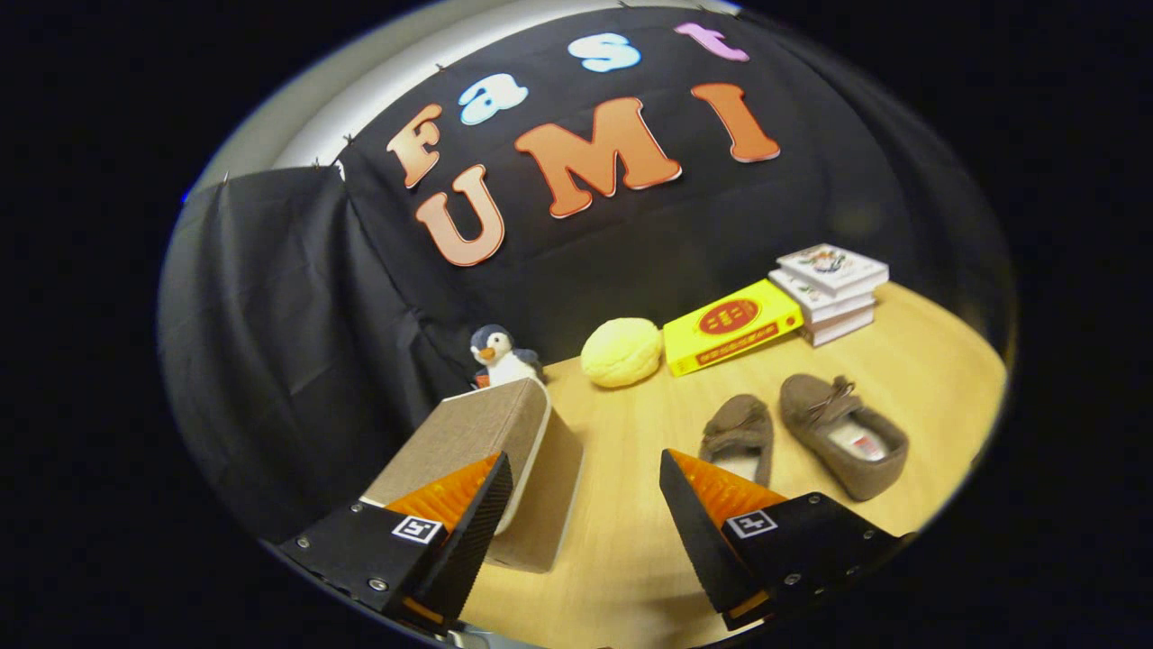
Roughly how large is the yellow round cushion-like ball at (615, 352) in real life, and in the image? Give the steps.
True size ~ 15.1 cm
Edges: (581, 352), (660, 352)
Size in the image = 660 - 581 = 79 px
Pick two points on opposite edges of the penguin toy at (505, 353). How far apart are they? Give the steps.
True size ~ 14.1 cm
Edges: (474, 357), (533, 350)
Size in the image = sqrt((533 - 474)**2 + (357 - 350)**2) = 59 px
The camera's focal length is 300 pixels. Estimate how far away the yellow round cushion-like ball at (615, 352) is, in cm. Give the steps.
Depth = focal length * true size / size in the image = 300 * 15.1 / 79 = 57.3 cm
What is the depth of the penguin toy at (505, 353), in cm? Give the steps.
Depth = focal length * true size / size in the image = 300 * 14.1 / 59 = 71.7 cm
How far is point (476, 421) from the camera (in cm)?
34.9
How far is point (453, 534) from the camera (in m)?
0.068
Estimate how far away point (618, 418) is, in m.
0.486
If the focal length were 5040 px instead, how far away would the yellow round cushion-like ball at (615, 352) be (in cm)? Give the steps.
Depth = focal length * true size / size in the image = 5040 * 15.1 / 79 = 963.3 cm
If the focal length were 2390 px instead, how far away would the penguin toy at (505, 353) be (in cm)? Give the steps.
Depth = focal length * true size / size in the image = 2390 * 14.1 / 59 = 571.2 cm
